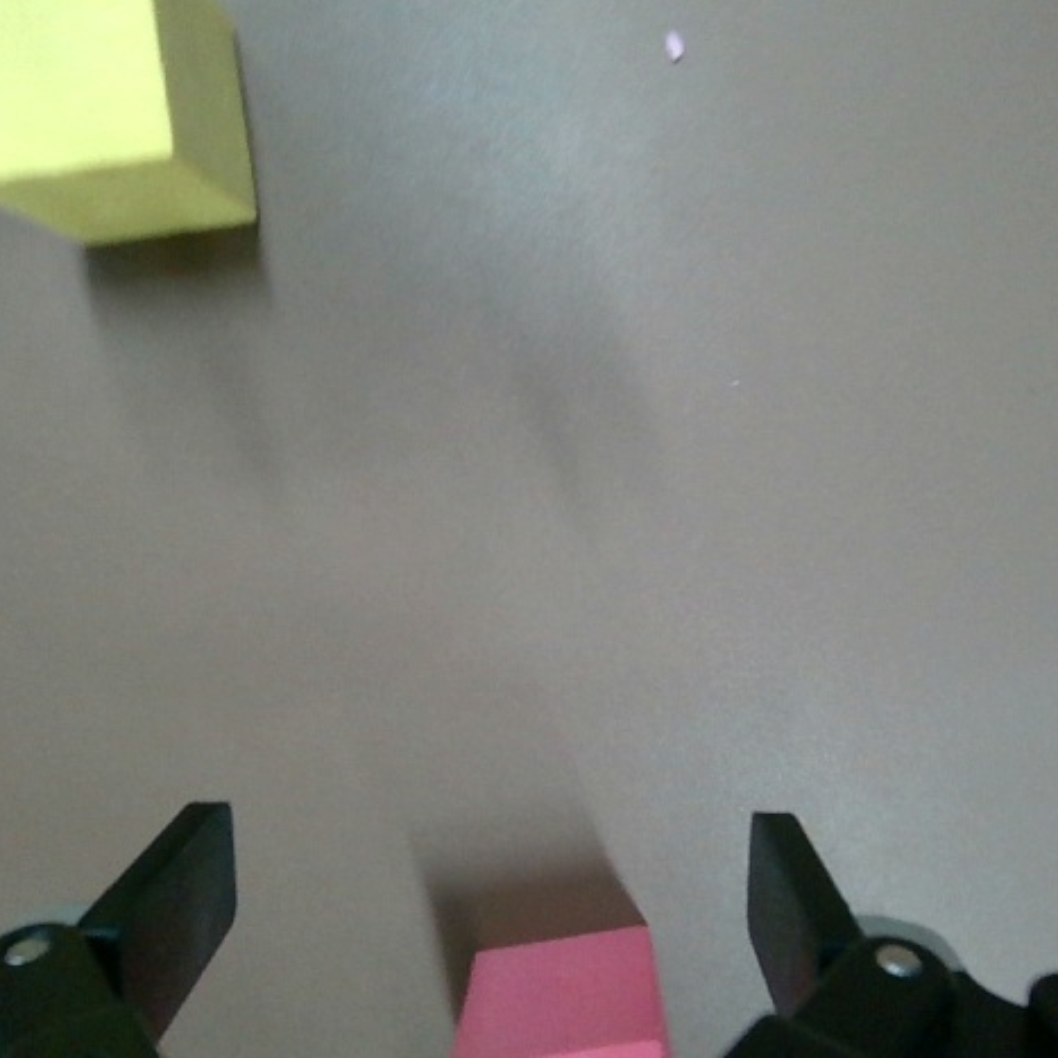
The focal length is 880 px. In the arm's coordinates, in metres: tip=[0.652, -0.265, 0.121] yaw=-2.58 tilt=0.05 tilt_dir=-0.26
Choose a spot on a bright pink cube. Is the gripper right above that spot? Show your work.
Bright pink cube: at (574, 995)
Spot straight below the gripper: (530, 692)
Error right in the picture ≈ 0.012 m
Error up in the picture ≈ -0.086 m
Picture right, in the arm's axes = (cos(yaw), sin(yaw)) = (cos(-2.58), sin(-2.58)) = (-0.846, -0.533)
Picture up, in the arm's axes = (-sin(yaw), cos(yaw)) = (0.533, -0.846)
Move = error right × picture right + error up × picture up = 0.012 × (-0.846, -0.533) + (-0.086) × (0.533, -0.846) = (-0.056, 0.066) m
New position = tip + move = (0.652, -0.265) + (-0.056, 0.066) = (0.596, -0.199) m
Distance to move = √((-0.056)² + 0.066²) = 0.087 m
Lined up (within 0.02 m)? 0.087 ≥ 0.02, so no
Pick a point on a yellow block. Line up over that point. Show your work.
Yellow block: at (91, 82)
Spot straight below the gripper: (530, 692)
Error right in the picture ≈ -0.106 m
Error up in the picture ≈ 0.175 m
Picture right, in the arm's axes = (cos(yaw), sin(yaw)) = (cos(-2.58), sin(-2.58)) = (-0.846, -0.533)
Picture up, in the arm's axes = (-sin(yaw), cos(yaw)) = (0.533, -0.846)
Move = error right × picture right + error up × picture up = -0.106 × (-0.846, -0.533) + 0.175 × (0.533, -0.846) = (0.183, -0.092) m
New position = tip + move = (0.652, -0.265) + (0.183, -0.092) = (0.835, -0.357) m
Distance to move = √(0.183² + (-0.092)²) = 0.205 m
Lined up before the move (within 0.02 m)? 0.205 ≥ 0.02, so no
